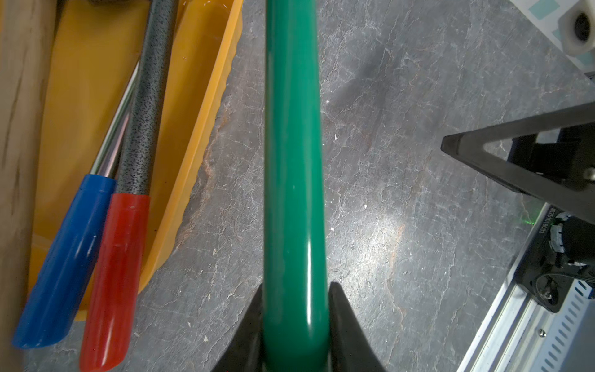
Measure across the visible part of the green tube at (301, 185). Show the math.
Physical size ≈ 1.8 cm
Opposite edges: (264, 185), (322, 185)
Size in the image = 322 - 264 = 58 px
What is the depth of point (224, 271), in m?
0.244
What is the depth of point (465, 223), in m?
0.293
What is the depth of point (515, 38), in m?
0.343
